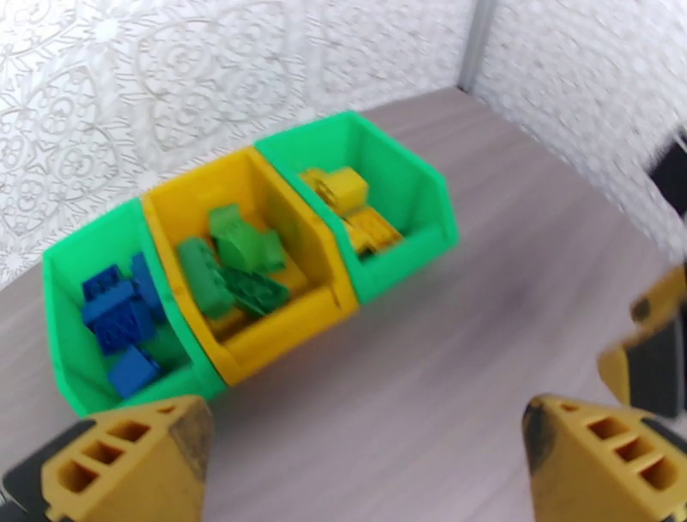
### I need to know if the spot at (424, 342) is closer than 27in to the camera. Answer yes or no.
yes

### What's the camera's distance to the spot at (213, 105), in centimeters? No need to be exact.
39cm

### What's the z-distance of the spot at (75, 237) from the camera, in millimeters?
242mm

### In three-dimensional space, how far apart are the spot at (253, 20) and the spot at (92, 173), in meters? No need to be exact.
0.27m

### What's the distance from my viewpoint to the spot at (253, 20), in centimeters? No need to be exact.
34cm

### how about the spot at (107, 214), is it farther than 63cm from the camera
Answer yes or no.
no

